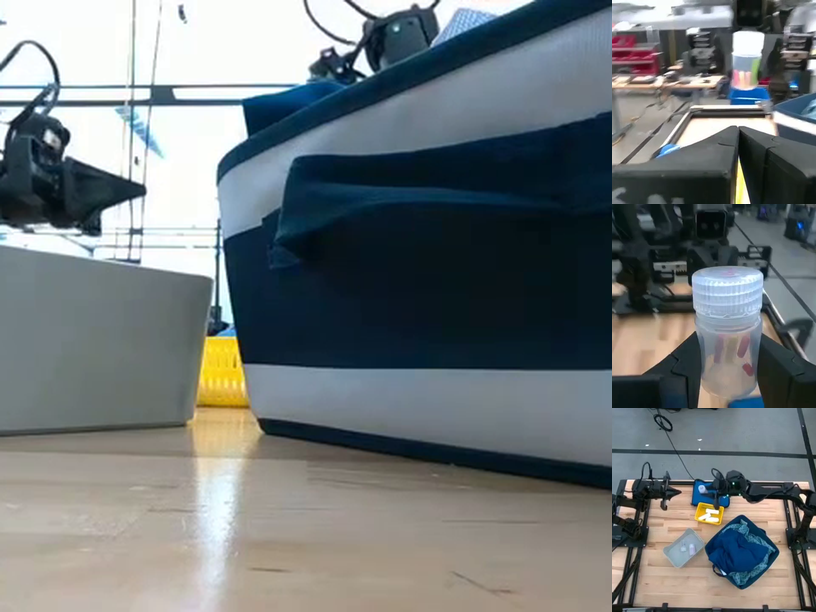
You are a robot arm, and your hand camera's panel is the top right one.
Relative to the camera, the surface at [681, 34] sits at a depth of 15 ft.
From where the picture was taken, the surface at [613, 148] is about 7 ft away.
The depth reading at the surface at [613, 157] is 7 ft.
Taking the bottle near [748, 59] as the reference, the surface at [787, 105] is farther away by 1 ft.
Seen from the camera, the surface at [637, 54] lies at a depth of 15 ft.
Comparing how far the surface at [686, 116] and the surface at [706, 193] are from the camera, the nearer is the surface at [706, 193].
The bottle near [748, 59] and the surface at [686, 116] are 2 ft apart.
